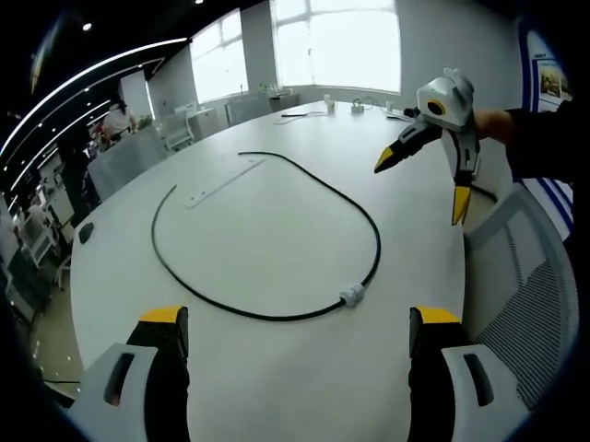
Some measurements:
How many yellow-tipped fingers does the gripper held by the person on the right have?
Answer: It has two yellow-tipped fingers.
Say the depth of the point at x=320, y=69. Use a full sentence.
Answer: The point at x=320, y=69 appears at a camera distance of 205.7 cm.
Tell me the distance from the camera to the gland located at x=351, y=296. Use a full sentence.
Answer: From the lens, the gland located at x=351, y=296 is about 22.6 cm away.
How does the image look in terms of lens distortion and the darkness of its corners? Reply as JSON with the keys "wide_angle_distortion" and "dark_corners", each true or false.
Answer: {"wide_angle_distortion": true, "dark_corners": true}
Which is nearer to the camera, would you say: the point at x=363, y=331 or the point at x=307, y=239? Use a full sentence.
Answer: Of the point at x=363, y=331 and the point at x=307, y=239, nearest the camera position is the point at x=363, y=331.
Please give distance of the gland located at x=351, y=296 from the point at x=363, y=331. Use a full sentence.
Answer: The real-world distance between the gland located at x=351, y=296 and the point at x=363, y=331 is approximately 4.9 cm.
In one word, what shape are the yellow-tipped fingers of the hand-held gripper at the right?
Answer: Pointed
